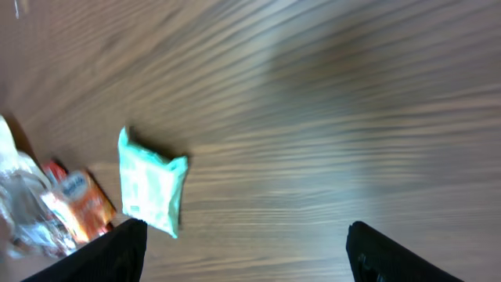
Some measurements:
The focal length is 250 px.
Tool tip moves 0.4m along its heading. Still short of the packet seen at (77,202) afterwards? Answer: no
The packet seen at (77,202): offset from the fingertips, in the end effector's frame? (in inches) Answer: It's 8.1in left, 4.8in down and 6.7in forward.
